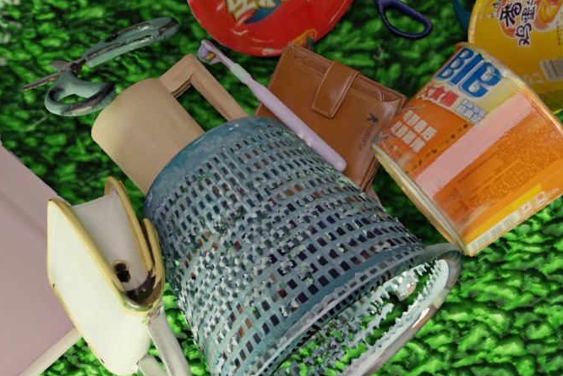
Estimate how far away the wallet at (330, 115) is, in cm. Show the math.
Edge pixels: (274, 68), (386, 127)
Actual span parallel to the image plane ≈ 11.6 cm
Span in the image = √((386 − 274)² + (127 − 68)²) = 127 px
Focal length ≈ 780 px
Depth = focal length × actual span / span in the image = 780 × 11.6 / 127 = 71.2 cm
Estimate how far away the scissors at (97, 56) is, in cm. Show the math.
Edge pixels: (22, 91), (177, 22)
Actual span parallel to the image plane ≈ 16.1 cm
Span in the image = √((177 − 22)² + (91 − 22)²) = 170 px
Depth = focal length × actual span / span in the image = 780 × 16.1 / 170 = 73.9 cm
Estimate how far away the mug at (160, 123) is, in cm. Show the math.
Edge pixels: (111, 159), (216, 79)
Actual span parallel to the image plane ≈ 12.3 cm
Span in the image = √((216 − 111)² + (159 − 79)²) = 132 px
Depth = focal length × actual span / span in the image = 780 × 12.3 / 132 = 72.7 cm
